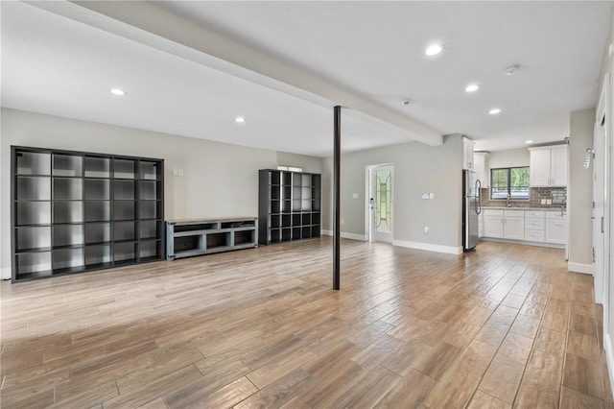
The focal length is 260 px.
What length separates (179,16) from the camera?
1.93 metres

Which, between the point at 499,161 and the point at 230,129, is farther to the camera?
the point at 499,161

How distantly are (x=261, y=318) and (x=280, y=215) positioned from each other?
458 centimetres

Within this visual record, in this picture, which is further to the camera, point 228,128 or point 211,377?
point 228,128

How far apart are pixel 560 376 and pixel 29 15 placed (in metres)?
4.34

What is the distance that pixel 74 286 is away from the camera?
3.44 meters

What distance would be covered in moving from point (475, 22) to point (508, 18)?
22 cm

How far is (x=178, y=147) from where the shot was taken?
17.9 ft

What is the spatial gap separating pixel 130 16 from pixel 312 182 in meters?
6.35

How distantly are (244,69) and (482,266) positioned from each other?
462 centimetres

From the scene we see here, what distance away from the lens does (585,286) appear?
3.38m

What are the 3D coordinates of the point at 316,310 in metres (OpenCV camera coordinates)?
(0.09, 1.07, 2.67)

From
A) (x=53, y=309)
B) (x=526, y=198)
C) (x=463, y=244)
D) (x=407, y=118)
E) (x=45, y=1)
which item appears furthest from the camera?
(x=526, y=198)

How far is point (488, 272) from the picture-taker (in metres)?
4.07

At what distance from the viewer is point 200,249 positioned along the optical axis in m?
5.32

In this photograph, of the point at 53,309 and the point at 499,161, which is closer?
the point at 53,309

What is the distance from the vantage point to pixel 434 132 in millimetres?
5207

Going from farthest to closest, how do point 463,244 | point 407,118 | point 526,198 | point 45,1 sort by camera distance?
point 526,198 → point 463,244 → point 407,118 → point 45,1

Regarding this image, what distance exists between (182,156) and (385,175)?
4.93m

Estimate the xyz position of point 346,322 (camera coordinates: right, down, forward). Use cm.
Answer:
(36, 107, 242)

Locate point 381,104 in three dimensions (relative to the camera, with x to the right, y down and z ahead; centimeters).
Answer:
(106, -143, 377)

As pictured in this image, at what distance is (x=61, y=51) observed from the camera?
92.4 inches

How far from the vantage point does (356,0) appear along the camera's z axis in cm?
176
